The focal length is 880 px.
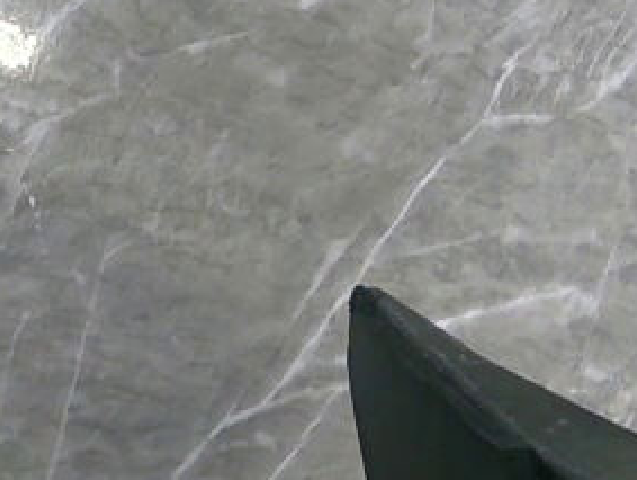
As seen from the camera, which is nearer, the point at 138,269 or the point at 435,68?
the point at 138,269

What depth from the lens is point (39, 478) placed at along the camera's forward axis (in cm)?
29.5

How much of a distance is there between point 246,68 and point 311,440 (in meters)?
0.14

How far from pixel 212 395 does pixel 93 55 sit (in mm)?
126

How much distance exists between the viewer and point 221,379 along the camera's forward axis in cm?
31.5

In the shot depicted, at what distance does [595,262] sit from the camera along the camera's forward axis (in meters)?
0.37

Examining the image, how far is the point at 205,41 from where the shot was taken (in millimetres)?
298

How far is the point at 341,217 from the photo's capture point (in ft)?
1.07

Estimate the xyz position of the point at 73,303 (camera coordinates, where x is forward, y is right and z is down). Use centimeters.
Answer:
(29.2, -8.3, 2.2)

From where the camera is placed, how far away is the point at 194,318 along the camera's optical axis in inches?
12.15

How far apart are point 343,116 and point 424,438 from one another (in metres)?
0.22

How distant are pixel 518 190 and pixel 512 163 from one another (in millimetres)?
11

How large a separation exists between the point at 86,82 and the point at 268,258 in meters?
0.09

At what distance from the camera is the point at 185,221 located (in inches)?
11.94

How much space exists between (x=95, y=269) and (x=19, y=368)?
4.2cm

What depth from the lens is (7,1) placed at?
0.890 feet

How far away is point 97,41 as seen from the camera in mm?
284

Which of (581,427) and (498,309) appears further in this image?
(498,309)

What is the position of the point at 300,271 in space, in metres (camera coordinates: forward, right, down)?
(0.322, -0.007, 0.011)

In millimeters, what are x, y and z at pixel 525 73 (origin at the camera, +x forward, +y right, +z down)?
(347, 77, -63)

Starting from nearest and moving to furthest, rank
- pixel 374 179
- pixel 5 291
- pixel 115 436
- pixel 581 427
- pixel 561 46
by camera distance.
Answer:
pixel 581 427, pixel 5 291, pixel 115 436, pixel 374 179, pixel 561 46

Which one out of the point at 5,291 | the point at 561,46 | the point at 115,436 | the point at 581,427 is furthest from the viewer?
the point at 561,46

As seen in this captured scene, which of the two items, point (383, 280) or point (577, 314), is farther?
point (577, 314)
